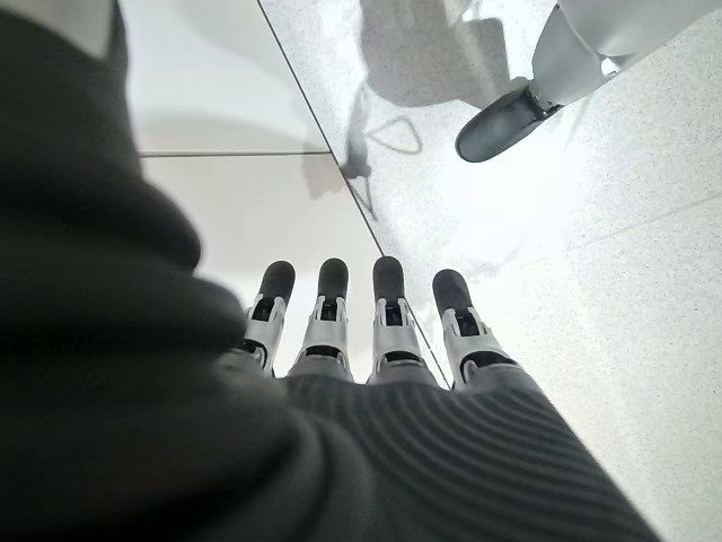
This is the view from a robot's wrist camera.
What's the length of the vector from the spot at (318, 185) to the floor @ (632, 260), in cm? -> Just about 47.3 centimetres.
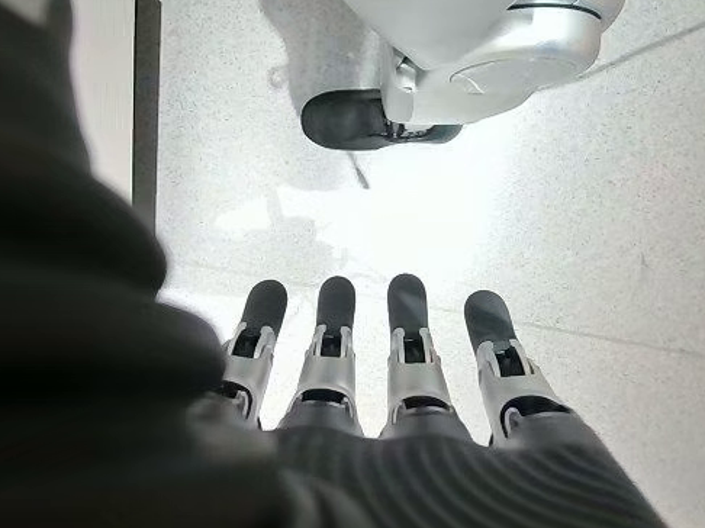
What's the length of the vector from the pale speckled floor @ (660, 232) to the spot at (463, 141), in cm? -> Just about 25.8 centimetres.
